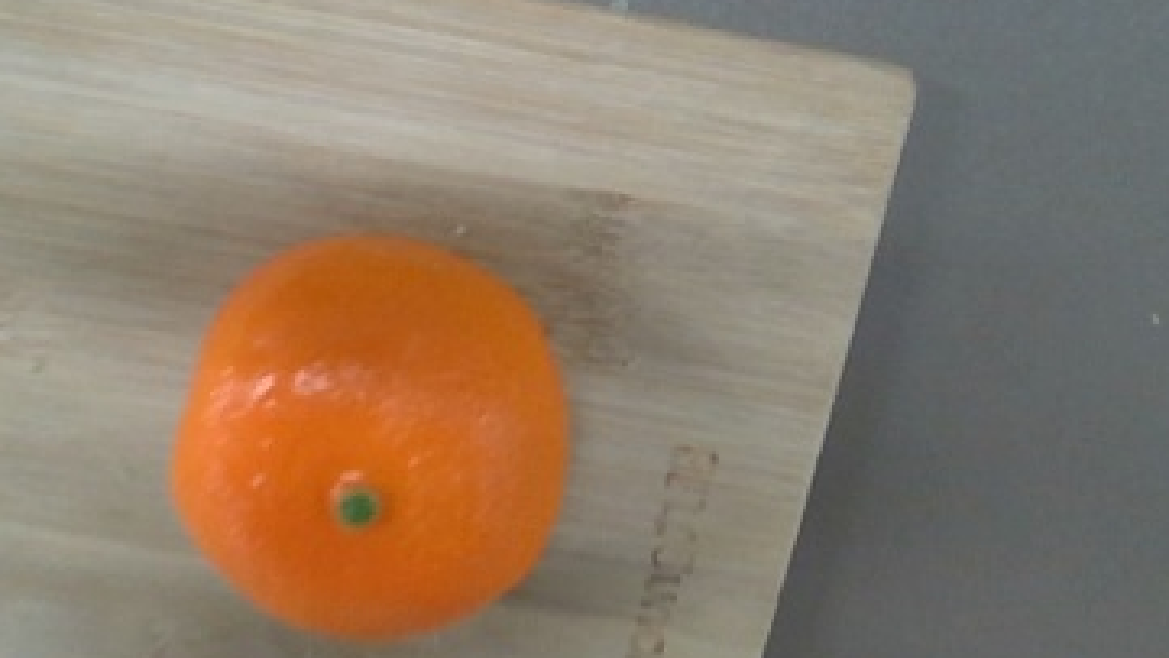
Question: Does the orange @ (367, 461) measure less than 30 mm in width?
[A] No
[B] Yes
Answer: [A] No

Question: To reach the orange @ (367, 461) in this image, which way should the wooden cutting board @ (37, 128) go vertically?
[A] down
[B] up
Answer: [A] down

Question: In the camera view, which way is the wooden cutting board @ (37, 128) from the orange @ (367, 461): left or right?
[A] right
[B] left
Answer: [B] left

